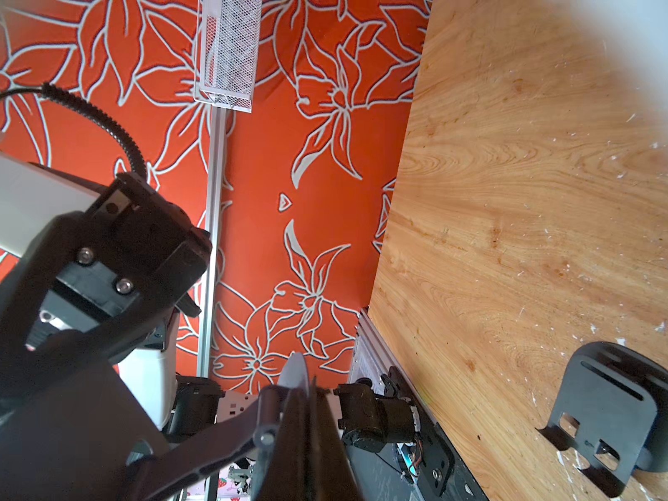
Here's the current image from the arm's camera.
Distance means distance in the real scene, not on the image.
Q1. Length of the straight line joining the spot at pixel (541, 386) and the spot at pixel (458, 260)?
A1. I'd say 18.3cm.

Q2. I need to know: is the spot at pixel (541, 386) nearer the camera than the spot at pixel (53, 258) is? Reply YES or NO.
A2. NO

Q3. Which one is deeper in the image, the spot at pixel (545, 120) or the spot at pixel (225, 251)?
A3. The spot at pixel (225, 251) is further.

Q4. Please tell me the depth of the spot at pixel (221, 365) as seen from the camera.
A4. 76.7cm from the camera.

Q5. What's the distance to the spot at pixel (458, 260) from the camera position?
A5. It's 45.6cm away.

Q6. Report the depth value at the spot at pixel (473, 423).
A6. Roughly 40.1cm from the viewpoint.

